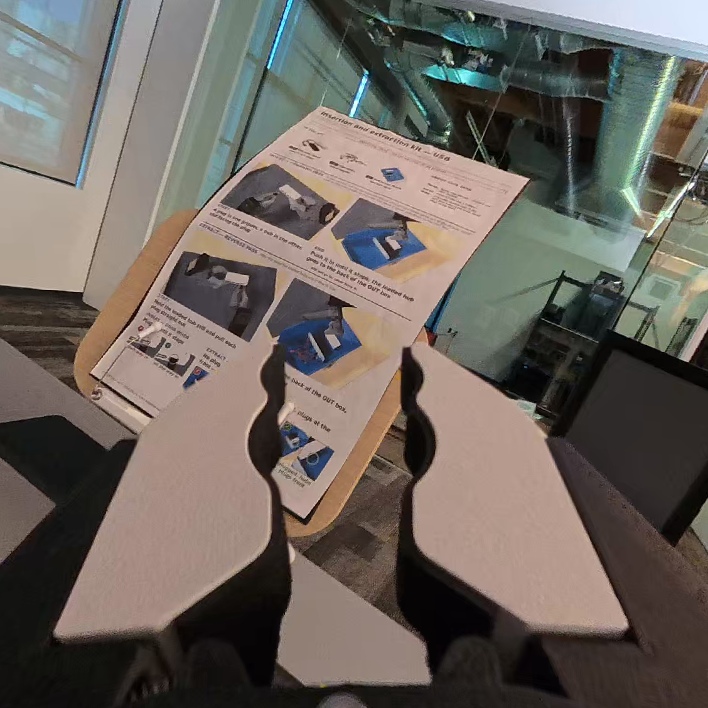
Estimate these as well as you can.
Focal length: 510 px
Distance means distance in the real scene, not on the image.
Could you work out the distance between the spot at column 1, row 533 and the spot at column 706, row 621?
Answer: ~57.2 centimetres
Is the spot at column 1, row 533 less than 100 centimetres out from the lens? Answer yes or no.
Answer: yes
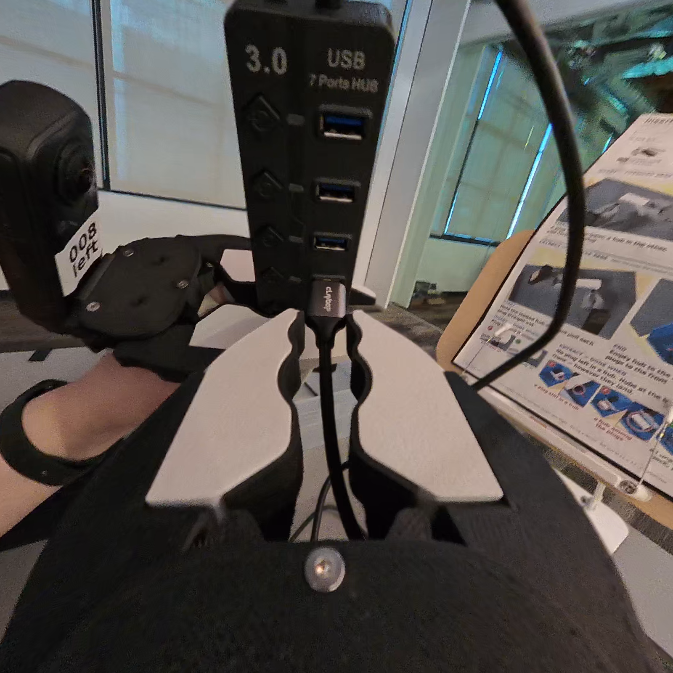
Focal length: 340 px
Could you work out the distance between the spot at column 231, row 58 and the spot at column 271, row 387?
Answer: ~8.9 centimetres
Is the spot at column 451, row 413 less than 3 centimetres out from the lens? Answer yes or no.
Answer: no
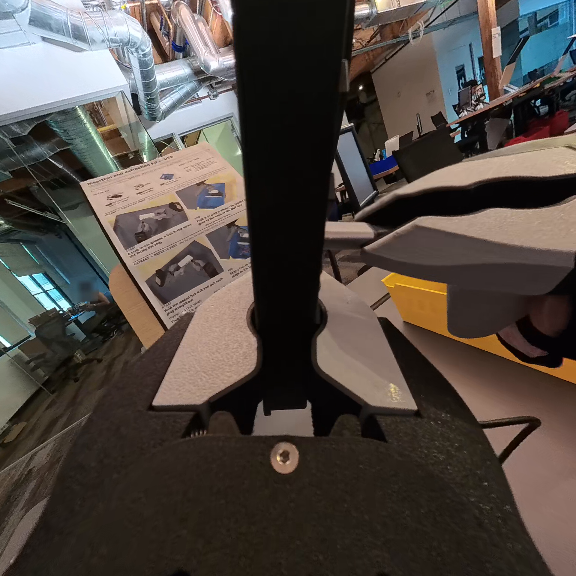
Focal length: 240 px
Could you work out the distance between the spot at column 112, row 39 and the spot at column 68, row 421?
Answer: ~347.3 centimetres
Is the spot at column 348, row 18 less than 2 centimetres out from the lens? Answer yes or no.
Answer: no
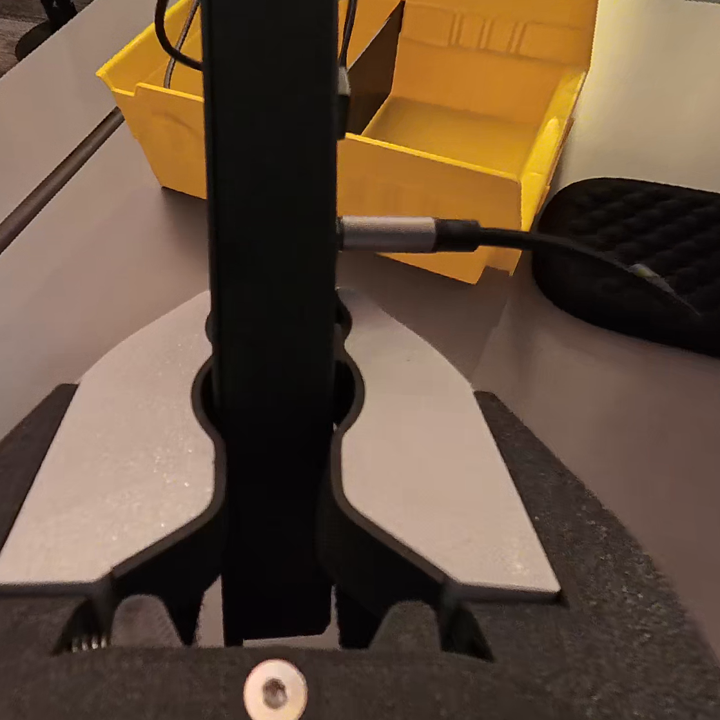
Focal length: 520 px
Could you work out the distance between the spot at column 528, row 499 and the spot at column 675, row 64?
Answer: ~57.1 centimetres
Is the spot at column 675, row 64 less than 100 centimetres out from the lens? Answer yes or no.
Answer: yes
